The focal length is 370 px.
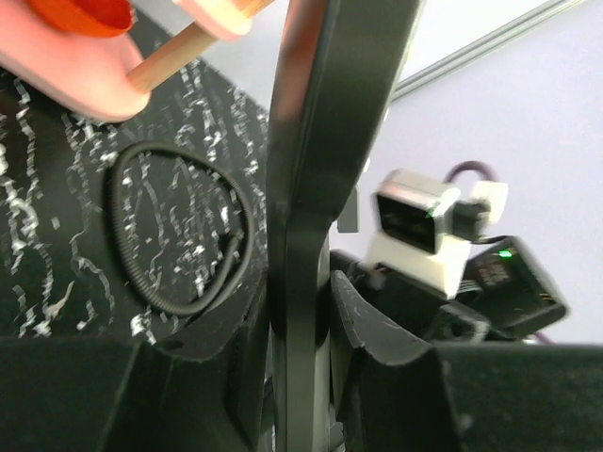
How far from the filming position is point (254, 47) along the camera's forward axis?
2.387ft

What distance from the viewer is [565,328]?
2.348 feet

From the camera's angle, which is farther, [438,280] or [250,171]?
[250,171]

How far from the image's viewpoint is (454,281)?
0.23 metres

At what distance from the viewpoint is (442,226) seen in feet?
0.68

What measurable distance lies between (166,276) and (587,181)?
81.8 cm

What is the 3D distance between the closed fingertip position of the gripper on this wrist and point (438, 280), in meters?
0.11

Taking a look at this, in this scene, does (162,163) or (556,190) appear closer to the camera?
(162,163)

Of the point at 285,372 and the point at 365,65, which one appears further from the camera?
the point at 285,372

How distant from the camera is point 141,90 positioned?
45.5cm

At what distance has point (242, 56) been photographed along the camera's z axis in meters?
0.74

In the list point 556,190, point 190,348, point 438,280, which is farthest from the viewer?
point 556,190

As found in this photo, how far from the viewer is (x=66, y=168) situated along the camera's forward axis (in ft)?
1.18

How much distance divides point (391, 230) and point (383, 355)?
171 millimetres

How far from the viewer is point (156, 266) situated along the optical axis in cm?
41.4

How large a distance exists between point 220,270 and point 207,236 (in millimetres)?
54

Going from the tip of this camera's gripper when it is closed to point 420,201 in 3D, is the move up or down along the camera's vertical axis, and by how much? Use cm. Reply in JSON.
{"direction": "up", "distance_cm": 3.4}

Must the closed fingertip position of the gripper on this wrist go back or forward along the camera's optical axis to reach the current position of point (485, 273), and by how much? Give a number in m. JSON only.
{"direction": "forward", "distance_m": 0.106}

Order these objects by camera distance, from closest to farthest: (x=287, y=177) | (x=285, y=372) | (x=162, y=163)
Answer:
(x=287, y=177) → (x=285, y=372) → (x=162, y=163)

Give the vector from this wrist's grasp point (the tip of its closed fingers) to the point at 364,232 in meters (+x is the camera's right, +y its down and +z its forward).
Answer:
(0.157, -0.013, 0.785)

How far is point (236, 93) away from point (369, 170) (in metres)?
0.38

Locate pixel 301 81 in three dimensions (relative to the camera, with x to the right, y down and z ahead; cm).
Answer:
(0.0, -3.4, 8.4)

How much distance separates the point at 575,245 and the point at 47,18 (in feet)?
3.00

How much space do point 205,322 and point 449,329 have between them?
0.469ft

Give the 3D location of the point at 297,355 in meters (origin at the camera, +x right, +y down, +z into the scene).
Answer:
(-0.002, 0.043, 0.126)

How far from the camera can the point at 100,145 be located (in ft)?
1.34

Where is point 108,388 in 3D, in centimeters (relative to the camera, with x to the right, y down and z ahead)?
(-1.7, 1.4, 3.2)
